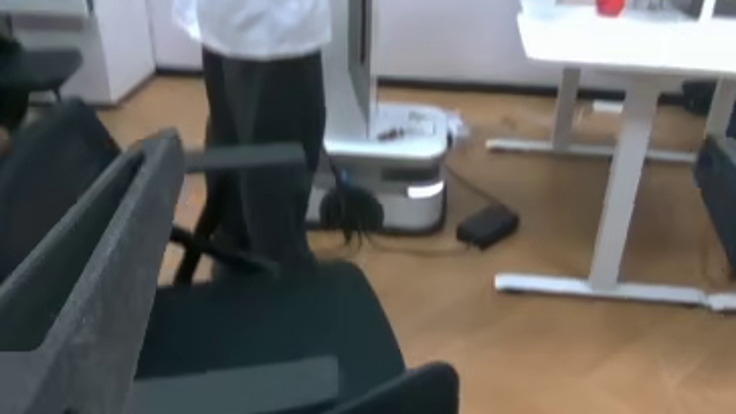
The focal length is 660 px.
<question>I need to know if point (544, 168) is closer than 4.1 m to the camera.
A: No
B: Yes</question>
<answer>B</answer>
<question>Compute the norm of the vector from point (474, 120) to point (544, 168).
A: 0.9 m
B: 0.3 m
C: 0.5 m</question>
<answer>C</answer>
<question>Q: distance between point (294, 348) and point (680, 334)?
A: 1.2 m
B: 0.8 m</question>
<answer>A</answer>
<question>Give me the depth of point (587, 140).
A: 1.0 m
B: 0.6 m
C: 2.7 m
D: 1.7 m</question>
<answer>C</answer>
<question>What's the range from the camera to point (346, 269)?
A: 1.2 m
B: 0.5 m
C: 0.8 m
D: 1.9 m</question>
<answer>A</answer>
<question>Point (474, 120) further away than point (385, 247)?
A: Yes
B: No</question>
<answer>A</answer>
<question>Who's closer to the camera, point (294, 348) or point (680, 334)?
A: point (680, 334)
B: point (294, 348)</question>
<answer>B</answer>
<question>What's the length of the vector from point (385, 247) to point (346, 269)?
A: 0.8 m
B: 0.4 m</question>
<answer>A</answer>
